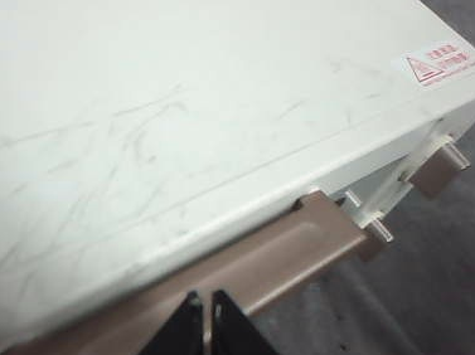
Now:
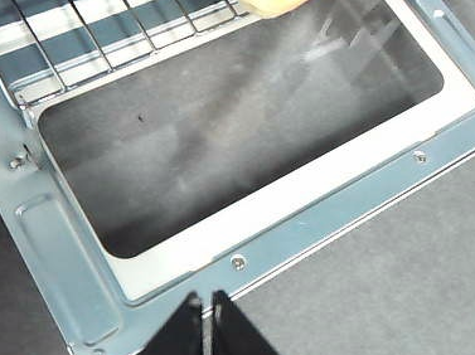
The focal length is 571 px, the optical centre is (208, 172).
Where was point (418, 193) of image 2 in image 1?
out of view
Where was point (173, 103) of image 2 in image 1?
out of view
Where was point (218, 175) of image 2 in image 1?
out of view
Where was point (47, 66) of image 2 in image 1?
out of view
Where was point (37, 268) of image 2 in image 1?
out of view
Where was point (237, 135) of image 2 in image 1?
out of view
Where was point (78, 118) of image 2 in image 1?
out of view
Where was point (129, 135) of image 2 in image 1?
out of view
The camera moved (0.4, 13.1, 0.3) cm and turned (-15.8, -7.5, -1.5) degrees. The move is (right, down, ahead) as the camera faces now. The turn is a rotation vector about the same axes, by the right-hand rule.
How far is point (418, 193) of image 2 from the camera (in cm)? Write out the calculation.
Match in image 1: out of view, so can't triangulate
Estimated depth ≈ 35.2 cm
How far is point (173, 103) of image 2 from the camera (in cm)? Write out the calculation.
Match in image 1: out of view, so can't triangulate
Estimated depth ≈ 34.4 cm
